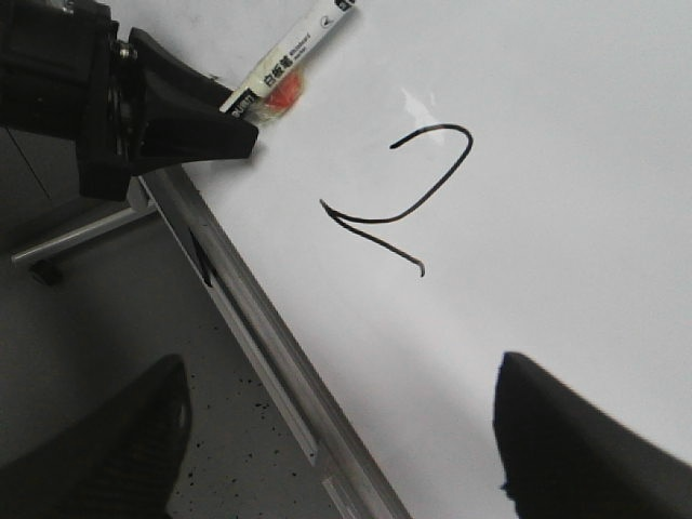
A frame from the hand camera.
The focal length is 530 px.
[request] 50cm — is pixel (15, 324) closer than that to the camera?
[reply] No.
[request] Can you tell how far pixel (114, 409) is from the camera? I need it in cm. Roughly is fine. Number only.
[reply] 9
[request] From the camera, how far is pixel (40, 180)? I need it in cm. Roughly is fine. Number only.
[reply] 116
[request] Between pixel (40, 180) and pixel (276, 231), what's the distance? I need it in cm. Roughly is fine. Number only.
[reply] 105
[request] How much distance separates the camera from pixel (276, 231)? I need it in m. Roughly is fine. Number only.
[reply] 0.32
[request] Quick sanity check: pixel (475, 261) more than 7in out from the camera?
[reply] Yes.
